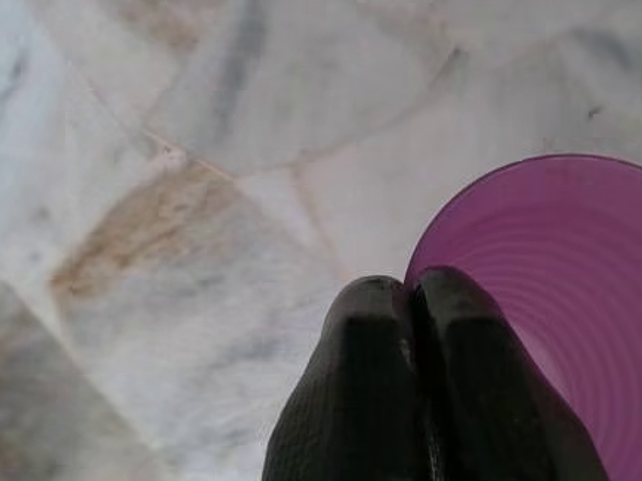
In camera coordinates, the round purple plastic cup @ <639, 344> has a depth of 13.0 cm.
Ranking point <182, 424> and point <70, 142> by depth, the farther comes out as point <70, 142>.
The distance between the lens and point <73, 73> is 90.7 cm.
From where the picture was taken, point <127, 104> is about 87.5 cm away.
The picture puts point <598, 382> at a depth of 13.9 cm.
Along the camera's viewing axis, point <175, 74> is 86.7 cm out.
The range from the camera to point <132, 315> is 80.9 cm.
